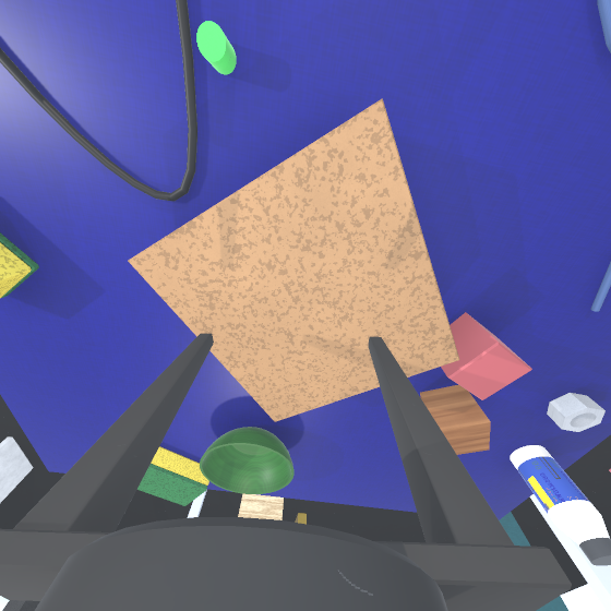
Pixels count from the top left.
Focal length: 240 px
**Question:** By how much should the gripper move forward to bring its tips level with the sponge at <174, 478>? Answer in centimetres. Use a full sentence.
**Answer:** Ignoring sideways offset, the sponge at <174, 478> is ahead of the fingertips along the tool axis by 6.7 cm.

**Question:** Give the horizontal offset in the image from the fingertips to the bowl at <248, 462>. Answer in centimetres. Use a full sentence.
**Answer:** Lining my fingers up with the bowl takes a sideways move of 7.4 cm to the left.

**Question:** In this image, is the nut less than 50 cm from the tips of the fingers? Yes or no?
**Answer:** yes

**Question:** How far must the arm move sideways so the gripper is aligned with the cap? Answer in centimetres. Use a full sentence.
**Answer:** Relative to the jaws, the side-to-side position of the cap is 4.1 cm to the left.

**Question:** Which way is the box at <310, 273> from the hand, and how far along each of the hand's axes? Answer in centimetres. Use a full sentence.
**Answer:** Reaching the box at <310, 273> means the fingers travel 1.1 cm to the right, 2.8 cm up and 2.9 cm forward.

